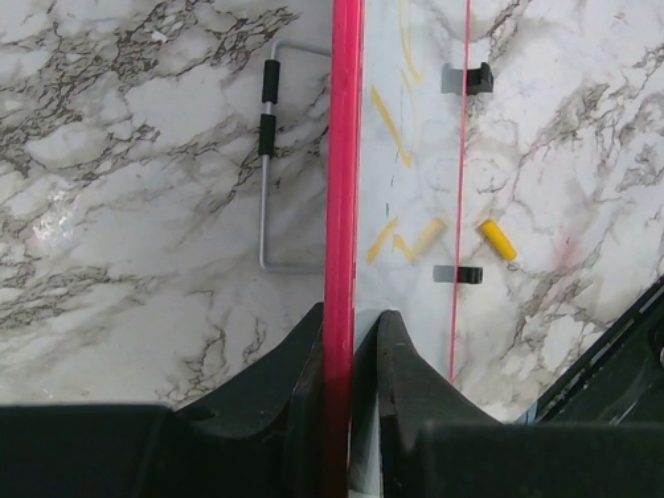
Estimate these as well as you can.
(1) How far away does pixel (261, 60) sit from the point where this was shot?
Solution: around 34.3 cm
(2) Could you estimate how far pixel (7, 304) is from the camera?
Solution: around 29.7 cm
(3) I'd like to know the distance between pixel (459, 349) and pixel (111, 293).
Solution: around 26.3 cm
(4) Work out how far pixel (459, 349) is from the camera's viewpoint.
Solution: around 41.9 cm
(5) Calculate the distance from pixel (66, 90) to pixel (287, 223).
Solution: around 14.9 cm
